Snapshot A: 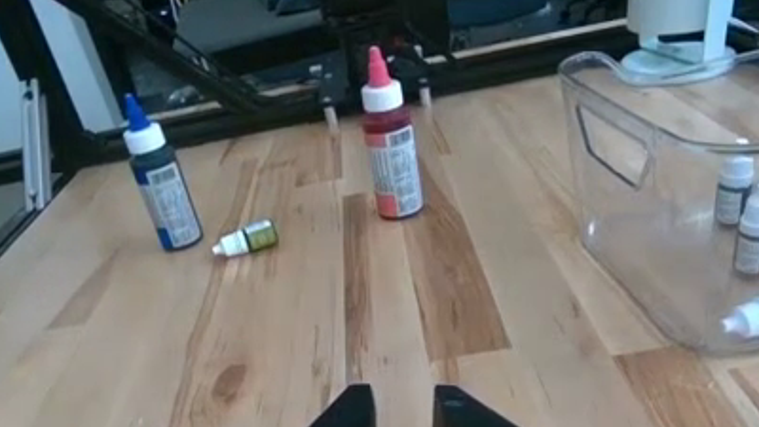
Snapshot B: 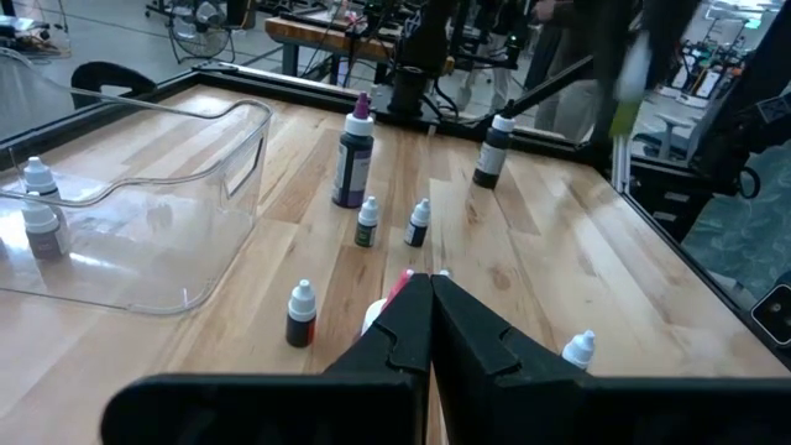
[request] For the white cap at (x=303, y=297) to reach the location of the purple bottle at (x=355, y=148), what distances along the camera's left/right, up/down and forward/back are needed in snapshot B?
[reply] 16 millimeters right, 121 millimeters up, 150 millimeters forward
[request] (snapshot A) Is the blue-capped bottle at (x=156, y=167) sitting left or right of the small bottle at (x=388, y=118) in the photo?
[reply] left
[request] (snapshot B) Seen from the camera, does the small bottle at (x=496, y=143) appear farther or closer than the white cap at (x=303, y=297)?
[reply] farther
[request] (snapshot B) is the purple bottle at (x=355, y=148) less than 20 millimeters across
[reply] no
